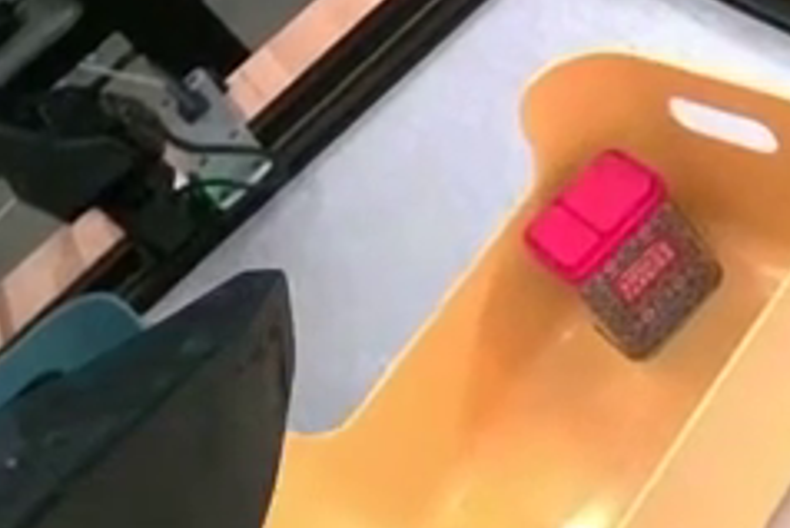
real distance the yellow bin seen at (516,526) to the red boxy tin seen at (612,237): 14.9 cm
width of the red boxy tin in scene: 5.8 cm
the yellow bin z-depth: 51.4 cm
